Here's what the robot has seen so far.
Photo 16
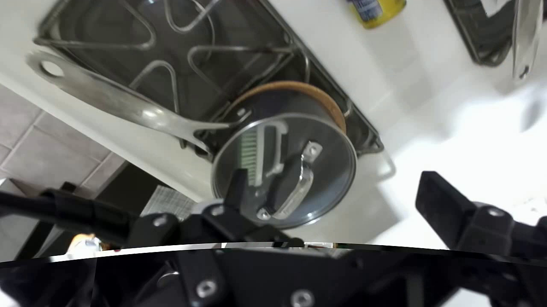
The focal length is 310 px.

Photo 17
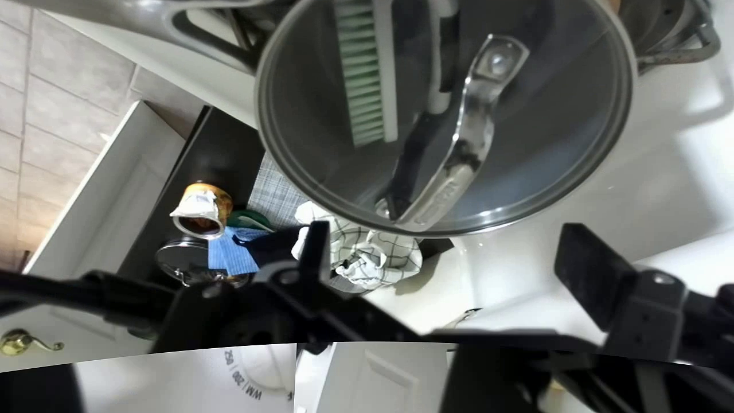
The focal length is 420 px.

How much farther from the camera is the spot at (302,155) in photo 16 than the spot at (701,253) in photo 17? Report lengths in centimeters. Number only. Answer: 9.0
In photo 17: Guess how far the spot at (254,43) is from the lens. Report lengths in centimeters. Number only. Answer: 29.5
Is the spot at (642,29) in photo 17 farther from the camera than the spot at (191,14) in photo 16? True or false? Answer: False.
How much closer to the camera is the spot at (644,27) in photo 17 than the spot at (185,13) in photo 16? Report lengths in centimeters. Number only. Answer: 8.3
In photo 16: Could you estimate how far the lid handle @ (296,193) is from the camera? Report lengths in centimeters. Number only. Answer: 35.7
